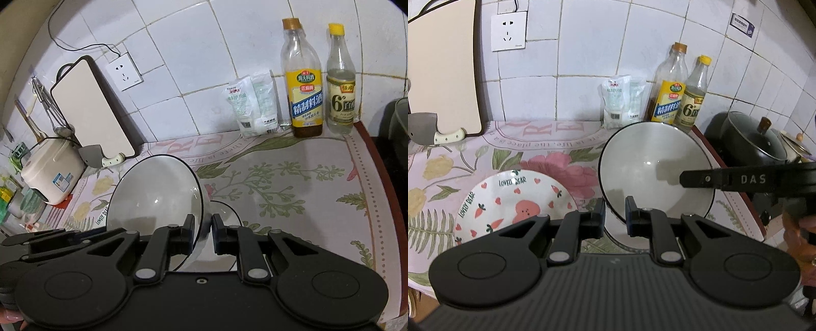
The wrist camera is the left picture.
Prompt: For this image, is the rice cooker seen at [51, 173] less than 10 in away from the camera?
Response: no

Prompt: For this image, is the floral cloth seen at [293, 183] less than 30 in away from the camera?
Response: yes

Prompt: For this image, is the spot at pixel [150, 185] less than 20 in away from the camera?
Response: yes

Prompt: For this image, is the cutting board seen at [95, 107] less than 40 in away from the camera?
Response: yes

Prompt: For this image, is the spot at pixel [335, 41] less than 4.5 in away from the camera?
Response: no

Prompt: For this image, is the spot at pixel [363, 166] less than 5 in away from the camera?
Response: no

